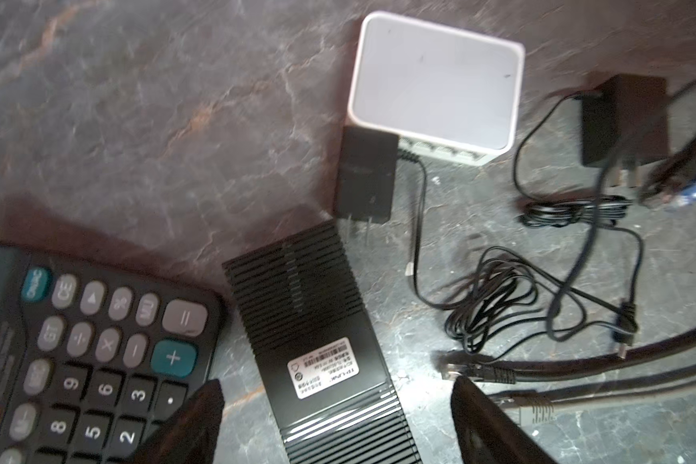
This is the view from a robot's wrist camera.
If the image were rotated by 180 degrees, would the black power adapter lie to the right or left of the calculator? left
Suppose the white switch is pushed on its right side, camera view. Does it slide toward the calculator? yes
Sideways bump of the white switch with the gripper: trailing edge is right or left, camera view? left
